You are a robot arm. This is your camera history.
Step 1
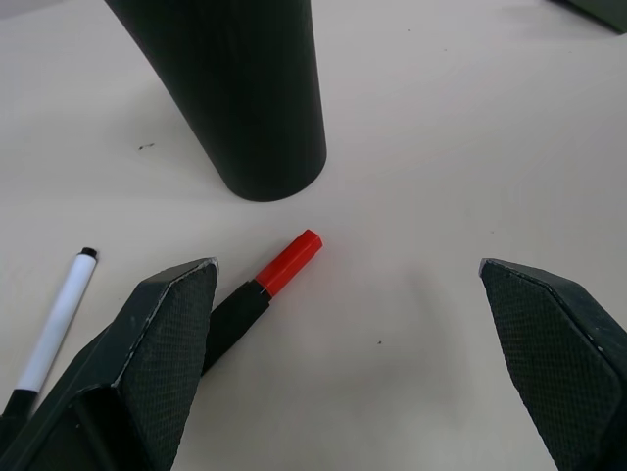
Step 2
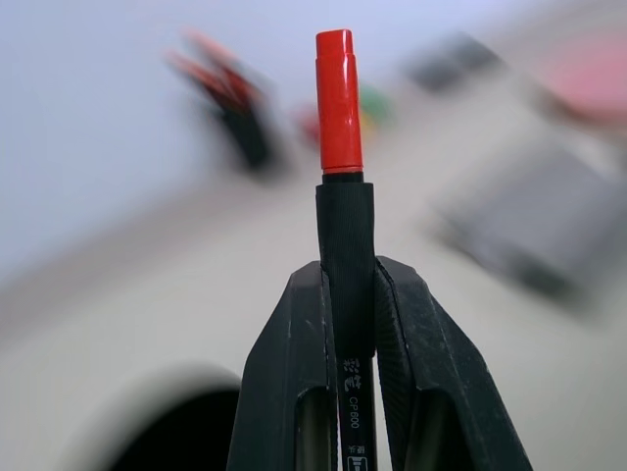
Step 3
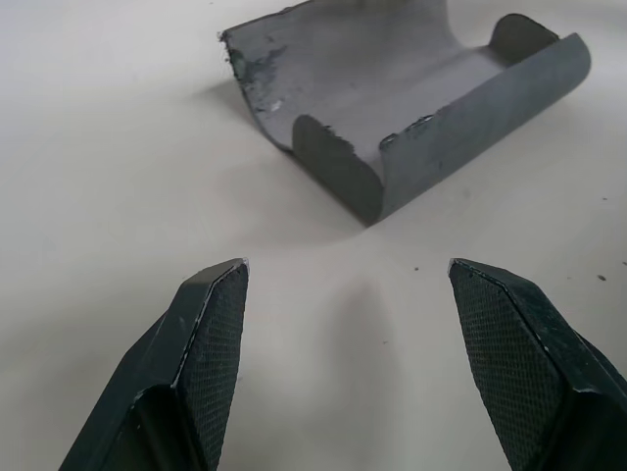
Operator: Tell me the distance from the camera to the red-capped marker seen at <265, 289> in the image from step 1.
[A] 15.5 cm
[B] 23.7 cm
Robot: A
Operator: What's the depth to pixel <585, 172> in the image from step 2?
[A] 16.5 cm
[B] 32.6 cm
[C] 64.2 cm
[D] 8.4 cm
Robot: B
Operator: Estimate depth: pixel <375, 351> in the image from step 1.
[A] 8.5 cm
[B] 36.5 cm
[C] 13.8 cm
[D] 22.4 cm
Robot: C
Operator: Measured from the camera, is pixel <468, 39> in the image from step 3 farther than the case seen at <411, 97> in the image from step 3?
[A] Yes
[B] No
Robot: A
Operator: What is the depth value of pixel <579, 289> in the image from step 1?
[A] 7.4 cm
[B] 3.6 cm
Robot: A
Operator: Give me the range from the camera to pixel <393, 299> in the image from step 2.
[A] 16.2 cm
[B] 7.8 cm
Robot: B
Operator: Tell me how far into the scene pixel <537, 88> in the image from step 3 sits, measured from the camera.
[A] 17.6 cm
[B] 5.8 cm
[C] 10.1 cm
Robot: A
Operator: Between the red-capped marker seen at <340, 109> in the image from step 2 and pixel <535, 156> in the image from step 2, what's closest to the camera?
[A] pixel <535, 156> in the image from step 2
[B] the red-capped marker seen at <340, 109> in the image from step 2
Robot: B
